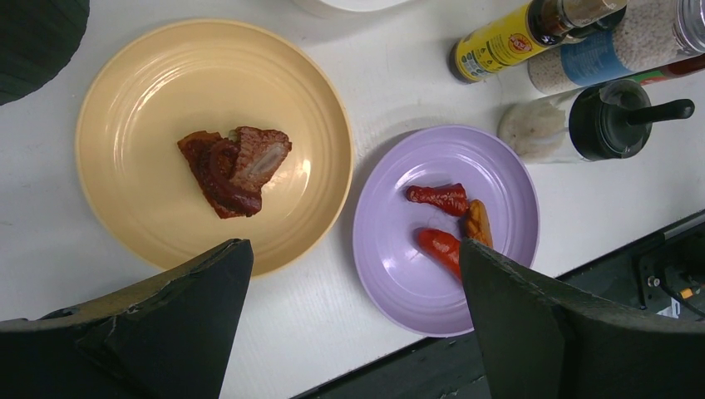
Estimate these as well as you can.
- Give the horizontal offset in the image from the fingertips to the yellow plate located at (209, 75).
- Left: 117 millimetres
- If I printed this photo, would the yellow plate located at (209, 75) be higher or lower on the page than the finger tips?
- Higher
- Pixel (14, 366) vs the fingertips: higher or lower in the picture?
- Lower
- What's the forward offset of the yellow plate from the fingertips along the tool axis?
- 178 millimetres
